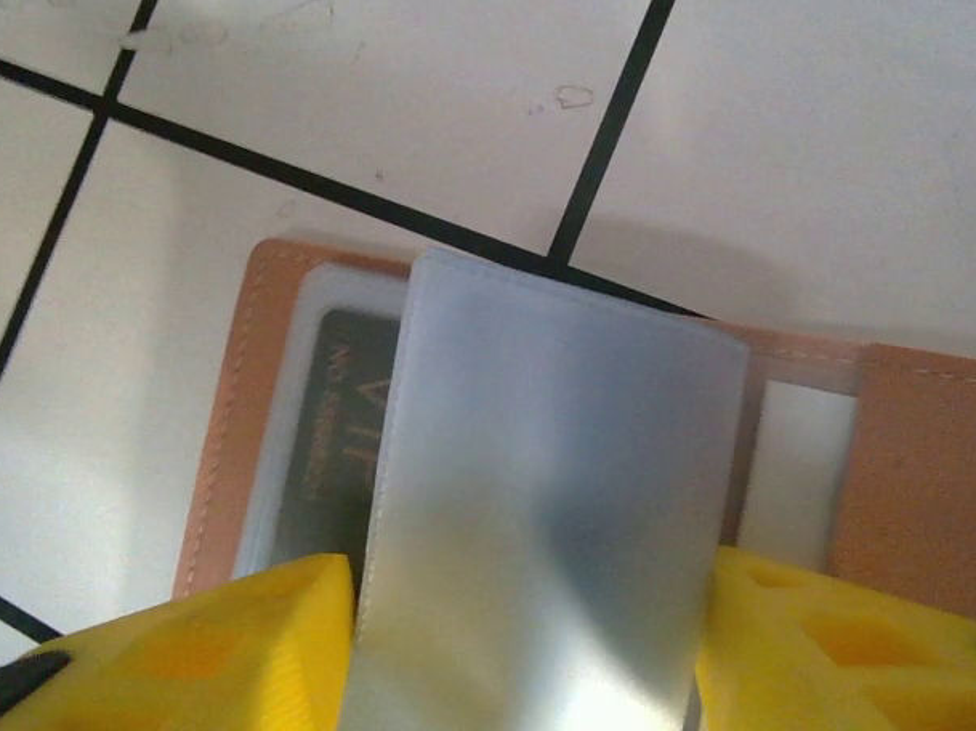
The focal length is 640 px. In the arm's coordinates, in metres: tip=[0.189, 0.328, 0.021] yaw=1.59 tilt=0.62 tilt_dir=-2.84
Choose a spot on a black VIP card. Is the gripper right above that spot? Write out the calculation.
Black VIP card: at (330, 478)
Where the gripper would land: (516, 586)
Gap right in the image ≈ -0.030 m
Gap up in the image ≈ 0.016 m
Image right, in the arm's axes = (cos(yaw), sin(yaw)) = (cos(1.59), sin(1.59)) = (-0.019, 1.000)
Image up, in the arm's axes = (-sin(yaw), cos(yaw)) = (-1.000, -0.019)
Move = gap right × image right + gap up × image up = -0.030 × (-0.019, 1.000) + 0.016 × (-1.000, -0.019) = (-0.015, -0.030) m
Target = tip + move = (0.189, 0.328) + (-0.015, -0.030) = (0.174, 0.298) m
Length of the move = √((-0.015)² + (-0.030)²) = 0.034 m
Lined up (within 0.02 m)? 0.034 ≥ 0.02, so no
